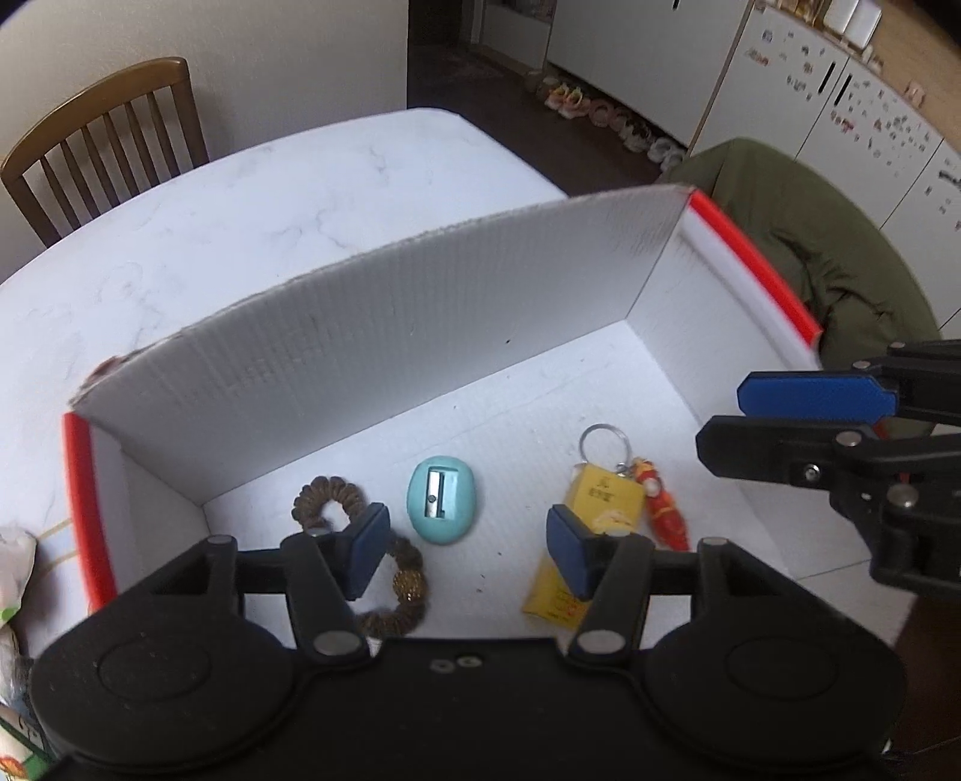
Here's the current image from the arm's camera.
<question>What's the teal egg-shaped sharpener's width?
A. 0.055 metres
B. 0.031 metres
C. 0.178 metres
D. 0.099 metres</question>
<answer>B</answer>
